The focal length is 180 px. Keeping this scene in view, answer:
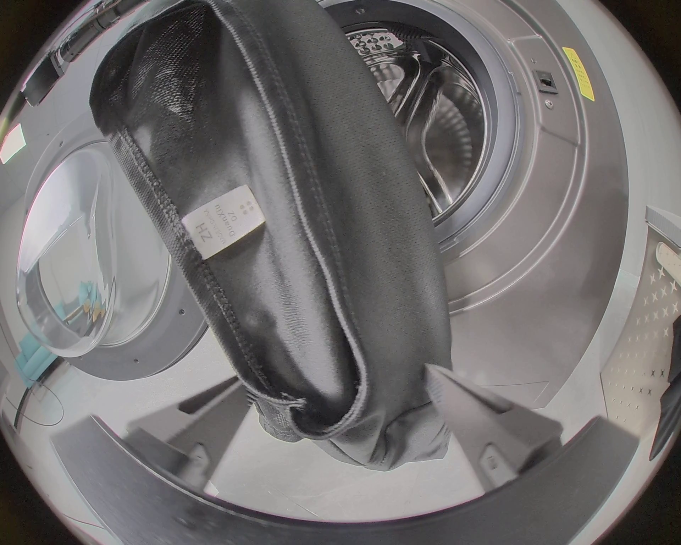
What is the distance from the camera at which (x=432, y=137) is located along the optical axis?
0.334m

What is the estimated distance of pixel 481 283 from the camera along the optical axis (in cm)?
16.0

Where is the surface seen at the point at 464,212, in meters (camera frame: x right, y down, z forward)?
(0.113, -0.054, 0.145)

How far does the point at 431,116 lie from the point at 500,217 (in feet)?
1.174

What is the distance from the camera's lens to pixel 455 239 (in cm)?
15.8

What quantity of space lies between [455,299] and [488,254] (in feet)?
0.195

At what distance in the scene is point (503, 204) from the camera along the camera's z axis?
124 mm

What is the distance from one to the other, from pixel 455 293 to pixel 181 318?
36.7 cm

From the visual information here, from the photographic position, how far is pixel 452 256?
0.165m

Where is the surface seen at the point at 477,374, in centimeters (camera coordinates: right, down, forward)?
(19.2, 14.5, 20.2)

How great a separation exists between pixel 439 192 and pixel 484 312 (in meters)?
0.323

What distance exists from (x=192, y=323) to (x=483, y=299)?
38.7 cm

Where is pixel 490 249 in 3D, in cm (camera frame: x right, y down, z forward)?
(14.0, -2.1, 14.5)

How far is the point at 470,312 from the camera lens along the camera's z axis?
174 millimetres

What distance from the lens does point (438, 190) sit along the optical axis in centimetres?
37.9

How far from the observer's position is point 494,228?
136mm

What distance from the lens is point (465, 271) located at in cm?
16.3
